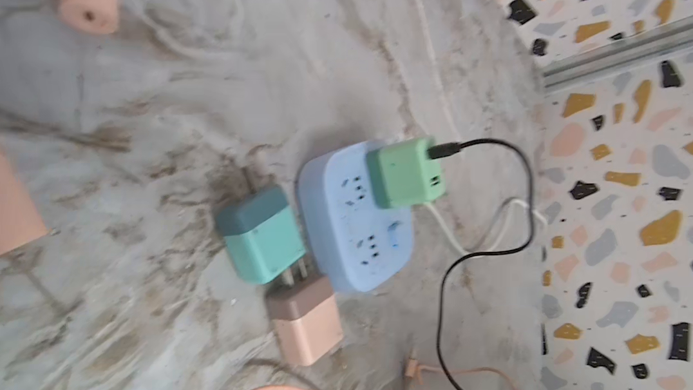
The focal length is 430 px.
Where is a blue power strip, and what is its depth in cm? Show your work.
Position in the image: (359, 233)
Endpoints: (331, 152), (382, 283)
Size in the image = √((382 − 331)² + (283 − 152)²) = 141 px
Actual size ≈ 9.7 cm
Depth = focal length × actual size ÷ size in the image = 430 × 9.7 ÷ 141 = 29.6 cm
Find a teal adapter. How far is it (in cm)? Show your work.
Position in the image: (256, 225)
Endpoints: (244, 199), (280, 273)
Size in the image = √((280 − 244)² + (273 − 199)²) = 82 px
Actual size ≈ 4.6 cm
Depth = focal length × actual size ÷ size in the image = 430 × 4.6 ÷ 82 = 24.1 cm
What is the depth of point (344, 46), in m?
0.354
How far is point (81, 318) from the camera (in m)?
0.202
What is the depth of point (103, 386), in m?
0.207
